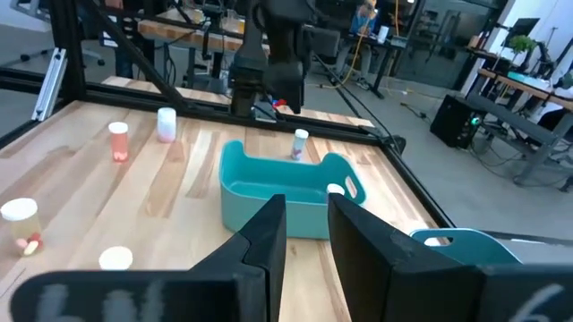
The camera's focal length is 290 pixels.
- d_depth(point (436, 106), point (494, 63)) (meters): 1.0
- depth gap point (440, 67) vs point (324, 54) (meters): 4.1
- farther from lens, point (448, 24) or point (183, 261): point (448, 24)
